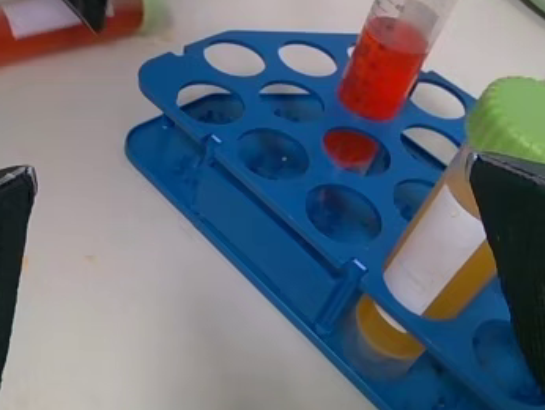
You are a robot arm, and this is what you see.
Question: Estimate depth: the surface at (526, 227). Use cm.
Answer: 9

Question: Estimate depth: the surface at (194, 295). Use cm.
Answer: 24

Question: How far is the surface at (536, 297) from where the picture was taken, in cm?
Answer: 9

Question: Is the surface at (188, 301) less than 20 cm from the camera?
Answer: No.

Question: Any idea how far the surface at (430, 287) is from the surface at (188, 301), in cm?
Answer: 9

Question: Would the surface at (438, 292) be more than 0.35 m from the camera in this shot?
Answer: No.

